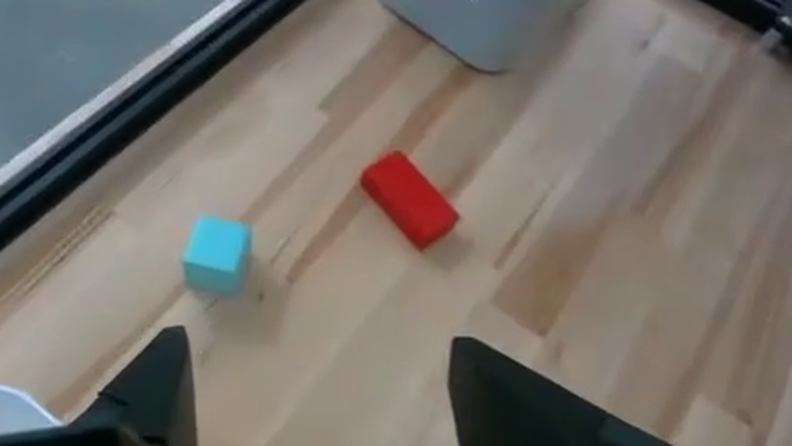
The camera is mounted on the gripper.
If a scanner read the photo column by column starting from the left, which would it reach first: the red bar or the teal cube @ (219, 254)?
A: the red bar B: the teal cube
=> B
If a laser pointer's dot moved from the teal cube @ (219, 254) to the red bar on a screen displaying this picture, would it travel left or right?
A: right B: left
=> A
